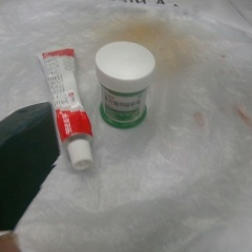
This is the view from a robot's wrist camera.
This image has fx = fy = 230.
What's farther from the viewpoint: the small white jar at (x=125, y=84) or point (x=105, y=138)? Point (x=105, y=138)
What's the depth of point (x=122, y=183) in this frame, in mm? Approx. 160 mm
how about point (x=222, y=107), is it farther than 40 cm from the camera No
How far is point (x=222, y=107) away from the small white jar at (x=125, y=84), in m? Approx. 0.107 m
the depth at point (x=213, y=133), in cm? Approx. 18.7 cm
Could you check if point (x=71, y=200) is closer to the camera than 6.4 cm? No
